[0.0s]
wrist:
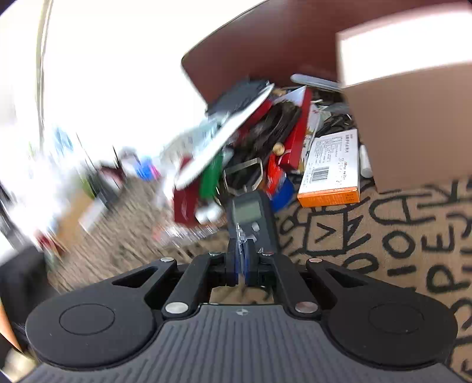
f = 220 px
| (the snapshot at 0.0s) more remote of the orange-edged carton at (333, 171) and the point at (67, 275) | the point at (67, 275) |
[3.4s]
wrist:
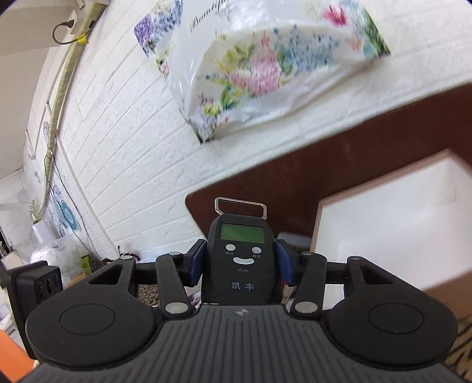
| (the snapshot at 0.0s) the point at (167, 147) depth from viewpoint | 40.0 centimeters |
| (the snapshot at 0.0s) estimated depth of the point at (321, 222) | 21.0 centimeters |
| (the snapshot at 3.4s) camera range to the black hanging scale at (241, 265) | 11.0 centimeters |
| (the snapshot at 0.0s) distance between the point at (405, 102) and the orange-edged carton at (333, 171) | 11.9 centimeters |
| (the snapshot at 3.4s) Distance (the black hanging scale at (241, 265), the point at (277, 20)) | 37.2 centimeters |
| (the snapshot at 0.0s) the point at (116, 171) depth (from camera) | 82.5 centimeters |
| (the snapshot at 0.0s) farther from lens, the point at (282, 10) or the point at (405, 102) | the point at (282, 10) |
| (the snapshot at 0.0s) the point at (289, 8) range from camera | 28.5 centimeters |
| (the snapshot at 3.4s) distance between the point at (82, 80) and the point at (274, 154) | 79.5 centimeters |
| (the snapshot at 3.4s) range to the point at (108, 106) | 60.3 centimeters |
